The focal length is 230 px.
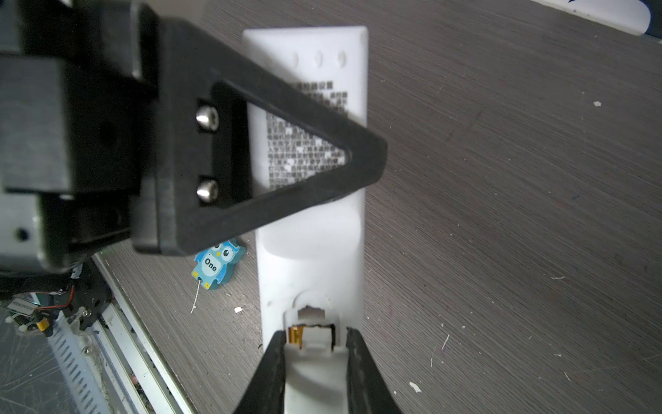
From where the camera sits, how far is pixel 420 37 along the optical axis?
36.1cm

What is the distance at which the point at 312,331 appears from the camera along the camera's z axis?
98 mm

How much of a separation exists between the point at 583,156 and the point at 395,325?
291 millimetres

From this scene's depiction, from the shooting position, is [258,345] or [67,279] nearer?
[258,345]

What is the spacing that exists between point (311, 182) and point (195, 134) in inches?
1.54

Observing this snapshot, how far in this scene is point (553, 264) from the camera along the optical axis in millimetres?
254

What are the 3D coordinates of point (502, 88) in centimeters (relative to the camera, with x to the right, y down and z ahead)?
(25.4, -15.4, 31.4)

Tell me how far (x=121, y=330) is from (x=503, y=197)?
1.807 ft

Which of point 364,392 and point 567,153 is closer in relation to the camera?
point 364,392

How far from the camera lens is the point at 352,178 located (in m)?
0.086

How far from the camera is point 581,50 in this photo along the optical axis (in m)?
0.305

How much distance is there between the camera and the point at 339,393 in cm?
10.0

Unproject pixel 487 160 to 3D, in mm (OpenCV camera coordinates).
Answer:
(219, -59, 295)

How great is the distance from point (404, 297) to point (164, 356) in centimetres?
33.1

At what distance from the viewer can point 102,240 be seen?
2.72 inches

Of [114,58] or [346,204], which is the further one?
[346,204]

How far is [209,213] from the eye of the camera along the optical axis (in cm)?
7.4

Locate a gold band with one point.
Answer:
(297, 335)
